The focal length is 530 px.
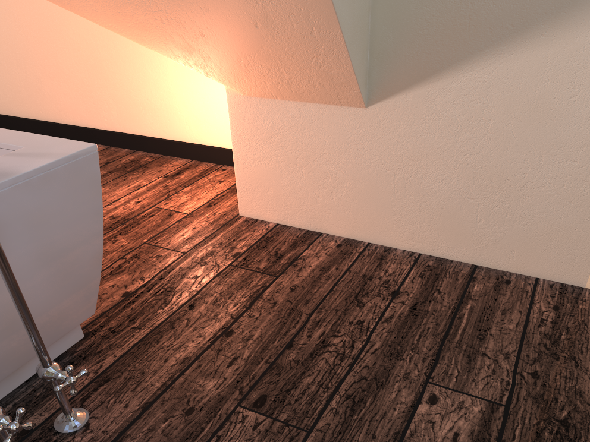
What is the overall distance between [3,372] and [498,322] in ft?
4.74

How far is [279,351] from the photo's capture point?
1580 mm

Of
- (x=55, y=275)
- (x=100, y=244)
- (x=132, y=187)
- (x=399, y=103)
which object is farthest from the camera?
(x=132, y=187)

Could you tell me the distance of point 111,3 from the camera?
1.83 metres

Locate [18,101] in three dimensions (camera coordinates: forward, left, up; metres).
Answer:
(3.59, 1.86, 0.80)

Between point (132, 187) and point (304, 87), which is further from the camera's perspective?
point (132, 187)

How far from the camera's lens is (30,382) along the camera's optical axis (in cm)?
150

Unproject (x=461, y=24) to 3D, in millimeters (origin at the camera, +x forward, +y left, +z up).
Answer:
(1611, -501, 592)

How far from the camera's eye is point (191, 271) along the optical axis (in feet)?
6.54

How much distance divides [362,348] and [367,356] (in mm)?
37

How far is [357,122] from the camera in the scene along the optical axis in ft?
6.27

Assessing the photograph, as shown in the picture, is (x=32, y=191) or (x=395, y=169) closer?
(x=32, y=191)

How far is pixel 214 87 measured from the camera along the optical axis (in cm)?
280

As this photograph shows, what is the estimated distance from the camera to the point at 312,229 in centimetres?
225

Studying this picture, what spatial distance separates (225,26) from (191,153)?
140 centimetres

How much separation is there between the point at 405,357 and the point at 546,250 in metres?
0.68

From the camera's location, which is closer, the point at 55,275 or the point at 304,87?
the point at 55,275

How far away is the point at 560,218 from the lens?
5.70ft

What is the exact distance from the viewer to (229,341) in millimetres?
1631

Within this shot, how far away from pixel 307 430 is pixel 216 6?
4.17 ft

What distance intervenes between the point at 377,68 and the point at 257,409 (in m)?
1.15

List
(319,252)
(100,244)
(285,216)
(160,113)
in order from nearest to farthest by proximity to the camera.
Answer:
1. (100,244)
2. (319,252)
3. (285,216)
4. (160,113)

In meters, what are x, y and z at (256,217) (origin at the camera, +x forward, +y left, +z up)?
(2.36, 0.17, 0.02)
